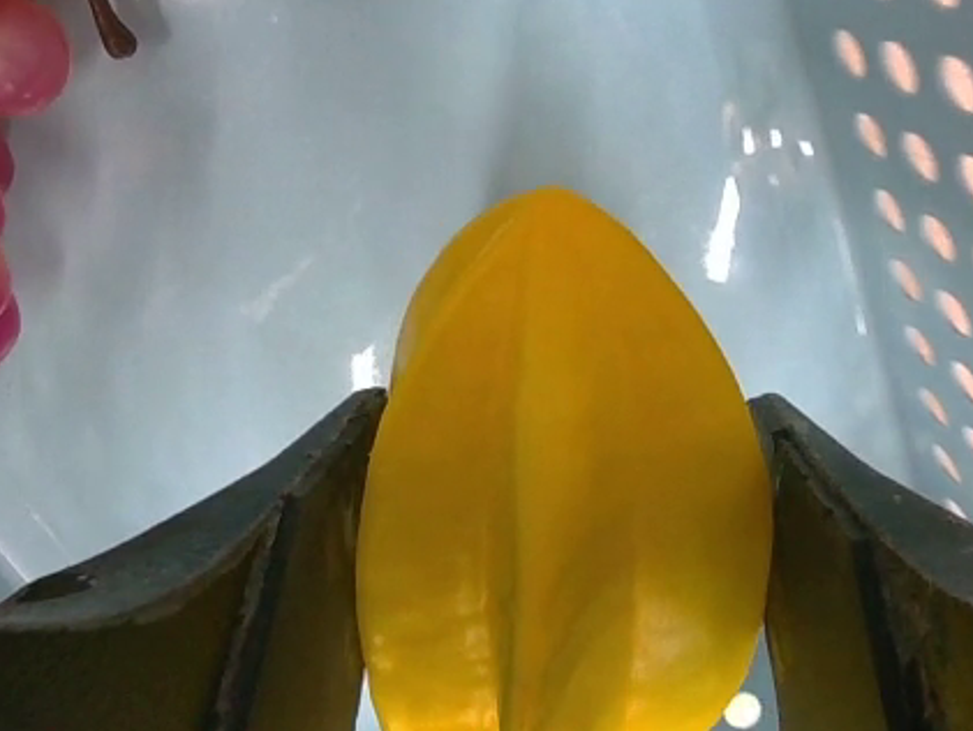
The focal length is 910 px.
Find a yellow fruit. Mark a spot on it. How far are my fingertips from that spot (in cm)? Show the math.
Where the fingertips would meet: pixel (572, 418), depth ≈ 14.9 cm
Yellow fruit: pixel (567, 519), depth ≈ 10.7 cm
Ahead = object depth − fingertip depth = 10.7 − 14.9 = -4.2 cm
Right of the fingertips ≈ -0.1 cm
Down from the fingertips ≈ 0.7 cm
Total distance = √(ahead² + right² + down²) = √((-4.2)² + (-0.1)² + 0.7²) = 4.3 cm
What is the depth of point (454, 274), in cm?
11.1
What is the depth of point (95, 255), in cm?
16.6
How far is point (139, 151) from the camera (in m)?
0.160
